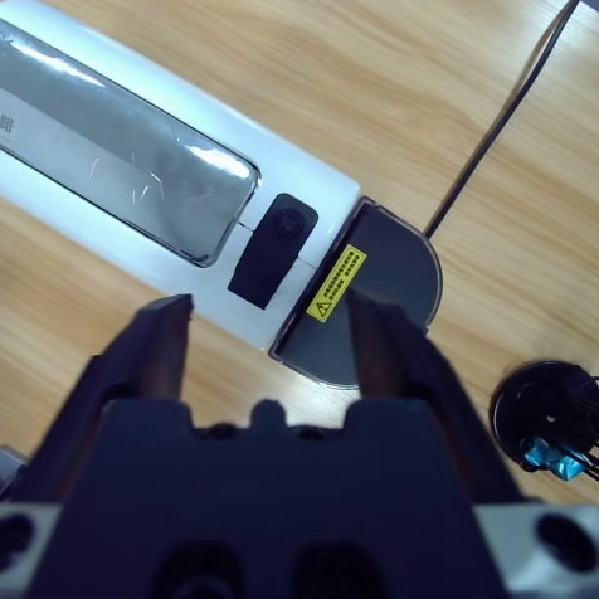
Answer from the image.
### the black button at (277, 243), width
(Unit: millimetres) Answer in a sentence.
In reality, the black button at (277, 243) is 21 mm wide.

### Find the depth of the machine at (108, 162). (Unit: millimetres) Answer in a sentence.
From the lens, the machine at (108, 162) is about 161 mm away.

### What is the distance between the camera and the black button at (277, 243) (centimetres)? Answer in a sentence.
The distance from the camera to the black button at (277, 243) is 16 cm.

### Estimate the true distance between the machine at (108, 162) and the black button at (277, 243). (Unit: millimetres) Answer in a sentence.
Taking depth into account, the machine at (108, 162) and the black button at (277, 243) are 81 mm apart.

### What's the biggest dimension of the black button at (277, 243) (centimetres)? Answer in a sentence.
The longest measurement of the black button at (277, 243) is around 5 cm.

